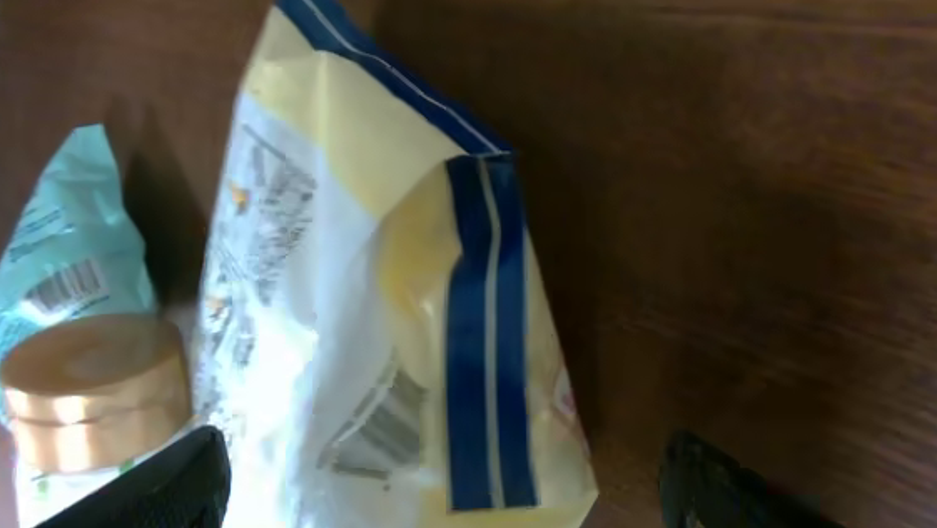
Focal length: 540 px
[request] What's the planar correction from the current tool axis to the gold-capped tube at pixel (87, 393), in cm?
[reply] left 10.4; down 3.0
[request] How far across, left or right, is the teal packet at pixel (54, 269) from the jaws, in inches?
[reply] left 5.5
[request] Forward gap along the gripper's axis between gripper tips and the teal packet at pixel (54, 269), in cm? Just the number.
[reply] 10.2
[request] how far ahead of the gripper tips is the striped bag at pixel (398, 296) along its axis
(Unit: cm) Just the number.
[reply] 0.9
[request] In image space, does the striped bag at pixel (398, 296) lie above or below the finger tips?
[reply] above
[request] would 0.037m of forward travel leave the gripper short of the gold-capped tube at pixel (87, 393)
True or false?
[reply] true
